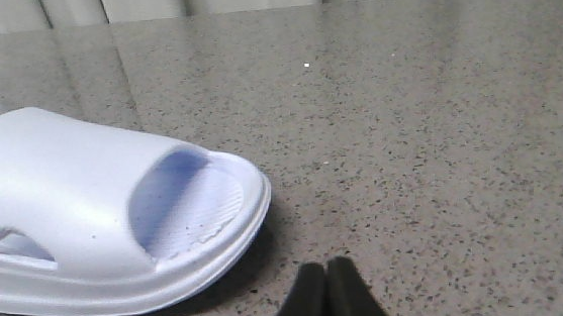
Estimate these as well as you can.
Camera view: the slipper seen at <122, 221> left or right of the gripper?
left
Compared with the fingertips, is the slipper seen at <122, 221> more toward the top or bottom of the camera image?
top
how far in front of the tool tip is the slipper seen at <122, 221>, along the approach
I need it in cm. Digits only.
6.9
